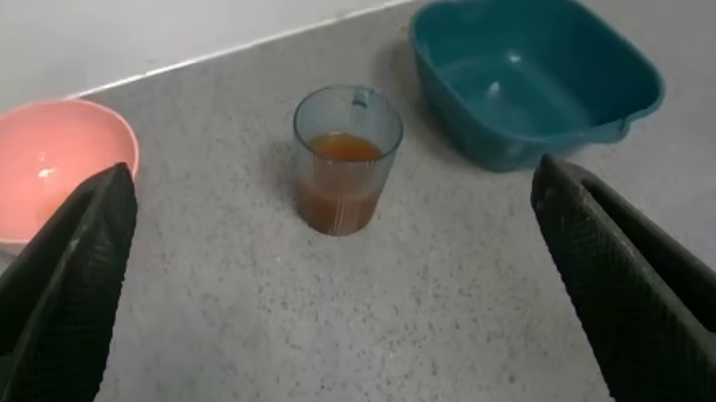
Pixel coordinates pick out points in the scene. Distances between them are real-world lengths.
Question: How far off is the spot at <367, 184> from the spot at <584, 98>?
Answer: about 12.0 inches

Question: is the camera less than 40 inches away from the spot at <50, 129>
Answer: yes

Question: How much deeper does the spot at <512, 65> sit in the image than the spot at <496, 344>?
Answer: about 7.5 inches

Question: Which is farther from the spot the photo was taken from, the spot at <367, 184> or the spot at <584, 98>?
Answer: the spot at <584, 98>

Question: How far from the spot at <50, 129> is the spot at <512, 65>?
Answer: about 19.3 inches

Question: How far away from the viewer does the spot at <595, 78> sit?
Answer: about 23.0 inches

